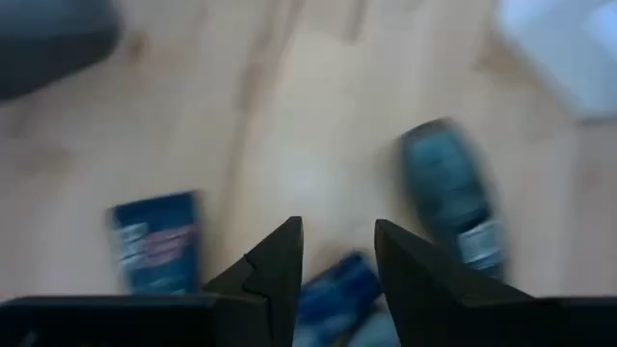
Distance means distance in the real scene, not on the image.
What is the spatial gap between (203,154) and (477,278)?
0.152 m

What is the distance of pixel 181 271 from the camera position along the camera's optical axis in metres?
0.156

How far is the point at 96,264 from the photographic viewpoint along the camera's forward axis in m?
0.161

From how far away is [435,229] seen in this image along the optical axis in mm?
173

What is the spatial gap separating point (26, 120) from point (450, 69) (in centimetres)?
25.6

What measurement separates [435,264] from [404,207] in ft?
0.434

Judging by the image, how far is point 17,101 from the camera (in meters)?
0.161

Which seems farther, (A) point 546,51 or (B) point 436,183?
(A) point 546,51

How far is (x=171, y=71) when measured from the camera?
0.179 meters

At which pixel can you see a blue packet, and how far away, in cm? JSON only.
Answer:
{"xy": [154, 241], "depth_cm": 15.8}

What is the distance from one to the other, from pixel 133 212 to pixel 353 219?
0.123m

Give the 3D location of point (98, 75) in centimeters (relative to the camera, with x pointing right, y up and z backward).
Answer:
(-11.7, 5.6, -17.0)

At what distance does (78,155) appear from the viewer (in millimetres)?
165

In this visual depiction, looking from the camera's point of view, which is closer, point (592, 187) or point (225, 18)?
point (225, 18)

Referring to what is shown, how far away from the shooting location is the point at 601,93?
20.6 cm

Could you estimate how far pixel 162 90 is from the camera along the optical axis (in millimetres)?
177

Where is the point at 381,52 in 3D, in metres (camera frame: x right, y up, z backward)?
(0.047, 0.082, -0.207)

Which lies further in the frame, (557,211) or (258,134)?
(557,211)
